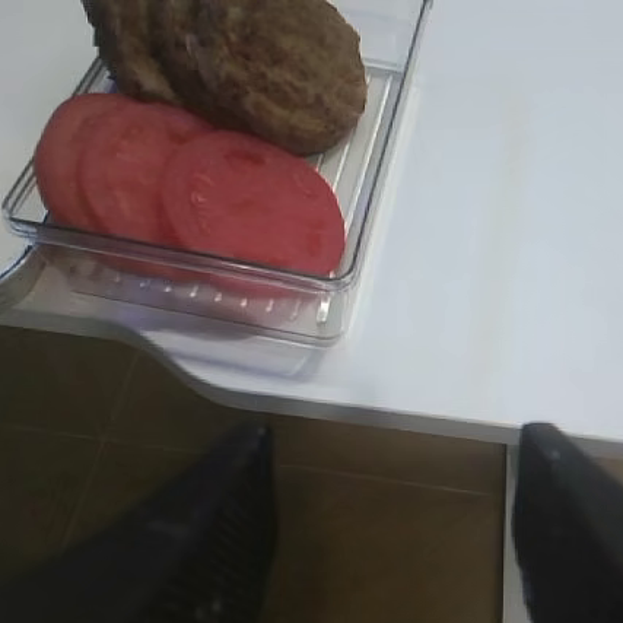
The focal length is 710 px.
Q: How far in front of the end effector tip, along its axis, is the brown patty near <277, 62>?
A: 247 mm
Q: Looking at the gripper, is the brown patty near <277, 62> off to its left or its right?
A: left
